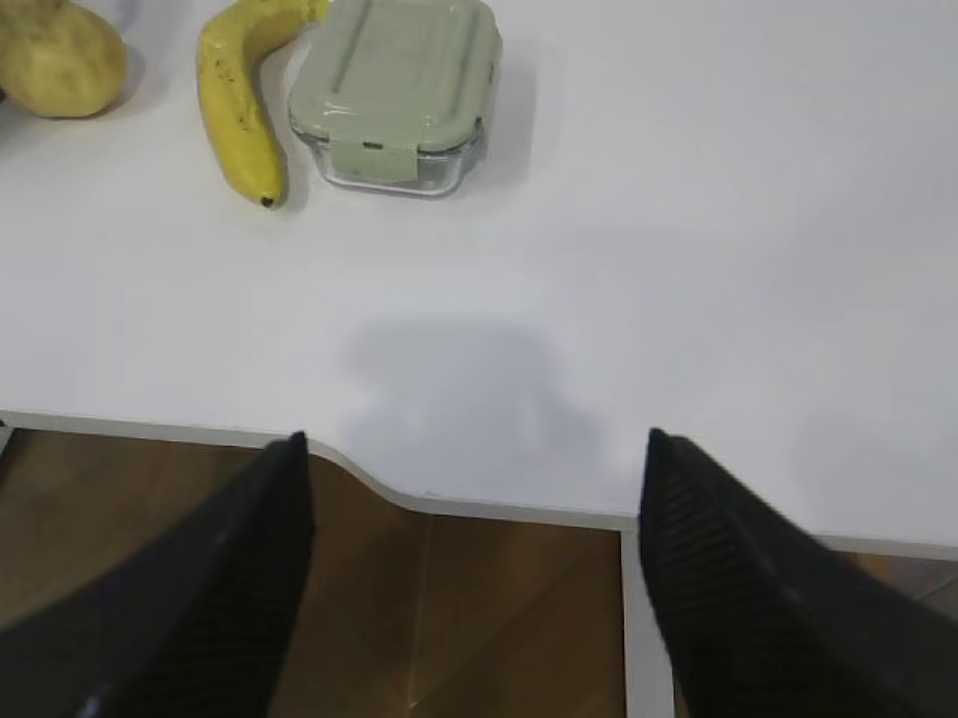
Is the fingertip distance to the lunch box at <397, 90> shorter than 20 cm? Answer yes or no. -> no
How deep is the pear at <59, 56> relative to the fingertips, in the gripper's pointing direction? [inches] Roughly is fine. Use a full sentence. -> Along the gripper's pointing direction, the pear at <59, 56> lies ahead of the fingertips by 14 in.
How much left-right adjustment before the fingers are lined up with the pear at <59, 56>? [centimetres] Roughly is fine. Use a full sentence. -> The lateral shift required before the jaws line up with the pear at <59, 56> is 23 cm left.
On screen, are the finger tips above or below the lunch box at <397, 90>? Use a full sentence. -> In the frame, the finger tips are below the lunch box at <397, 90>.
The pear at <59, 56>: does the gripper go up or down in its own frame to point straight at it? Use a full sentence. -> For pointing at the pear at <59, 56>, the required vertical shift in the tool frame is up.
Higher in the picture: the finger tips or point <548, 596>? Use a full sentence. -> In the picture, the finger tips appear higher than point <548, 596>.
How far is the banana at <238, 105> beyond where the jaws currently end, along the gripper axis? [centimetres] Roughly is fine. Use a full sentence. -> Depth-wise, along the approach, the banana at <238, 105> lies in front of the fingers by 35 cm.
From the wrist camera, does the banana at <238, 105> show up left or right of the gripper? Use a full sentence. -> To center on the banana at <238, 105>, the arm must translate left.
